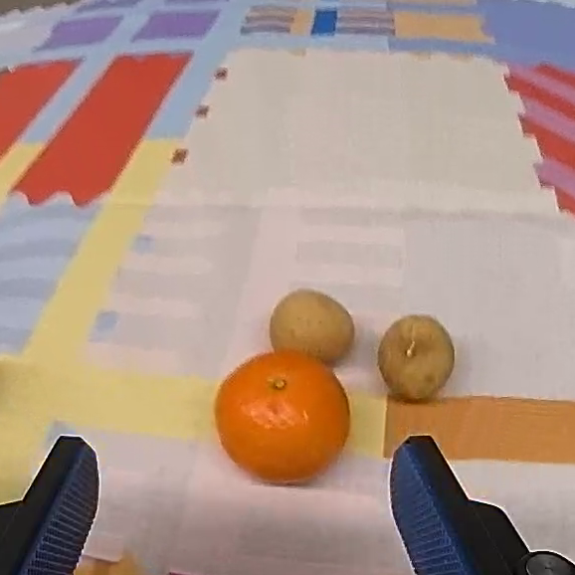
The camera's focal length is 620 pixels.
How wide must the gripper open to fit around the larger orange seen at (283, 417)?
3.9 cm

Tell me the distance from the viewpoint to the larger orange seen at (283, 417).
16.5 cm

